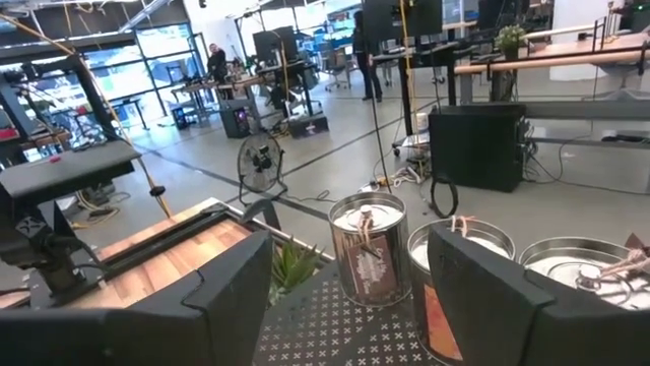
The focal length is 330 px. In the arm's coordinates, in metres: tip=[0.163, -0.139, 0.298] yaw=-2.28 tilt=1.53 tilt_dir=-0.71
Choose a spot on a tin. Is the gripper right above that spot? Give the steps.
Tin: pixel (369, 225)
Spot straight below the gripper: below the picture
Gap right in the picture ≈ 0.015 m
Gap up in the picture ≈ 0.163 m
Picture right, in the arm's axes = (cos(yaw), sin(yaw)) = (cos(-2.28), sin(-2.28)) = (-0.651, -0.759)
Picture up, in the arm's axes = (-sin(yaw), cos(yaw)) = (0.759, -0.651)
Move = gap right × picture right + gap up × picture up = 0.015 × (-0.651, -0.759) + 0.163 × (0.759, -0.651) = (0.114, -0.117) m
Goal = tip + move = (0.163, -0.139) + (0.114, -0.117) = (0.277, -0.256) m
Distance to move = √(0.114² + (-0.117)²) = 0.163 m
Lined up (within 0.02 m)? 0.163 ≥ 0.02, so no
